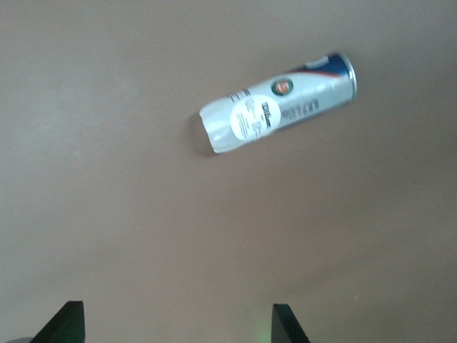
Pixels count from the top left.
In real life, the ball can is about 21.2 cm long.
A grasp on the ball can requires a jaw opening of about 6.9 cm.
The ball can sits 43.1 cm from the camera.
